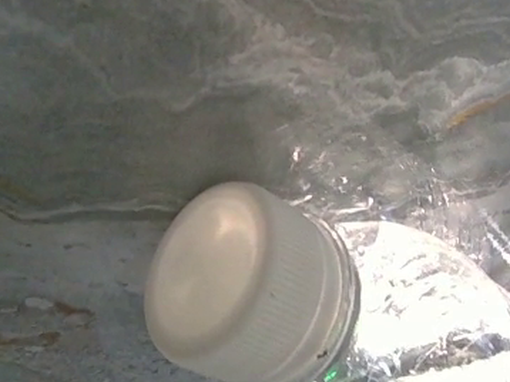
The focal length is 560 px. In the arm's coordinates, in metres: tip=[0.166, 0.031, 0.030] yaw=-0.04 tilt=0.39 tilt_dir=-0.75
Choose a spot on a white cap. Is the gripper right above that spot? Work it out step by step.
White cap: at (252, 290)
Spot straight below the gripper: (256, 322)
Error right in the picture ≈ 0.000 m
Error up in the picture ≈ 0.011 m
Picture right, in the arm's axes = (cos(yaw), sin(yaw)) = (cos(-0.04), sin(-0.04)) = (0.999, -0.040)
Picture up, in the arm's axes = (-sin(yaw), cos(yaw)) = (0.040, 0.999)
Move = error right × picture right + error up × picture up = 0.000 × (0.999, -0.040) + 0.011 × (0.040, 0.999) = (0.000, 0.011) m
Target = tip + move = (0.166, 0.031) + (0.000, 0.011) = (0.166, 0.042) m
Length of the move = √(0.000² + 0.011²) = 0.011 m
Lined up (within 0.02 m)? 0.011 < 0.02, so yes
